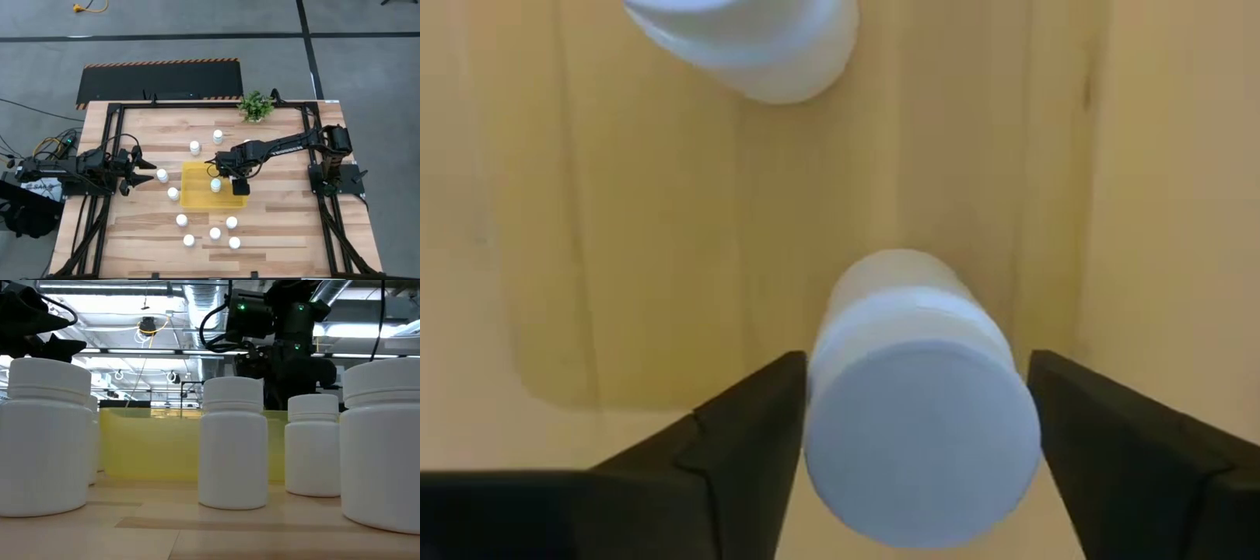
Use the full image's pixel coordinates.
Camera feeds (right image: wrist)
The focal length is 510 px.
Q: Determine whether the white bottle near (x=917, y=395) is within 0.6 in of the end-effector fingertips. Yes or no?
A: No.
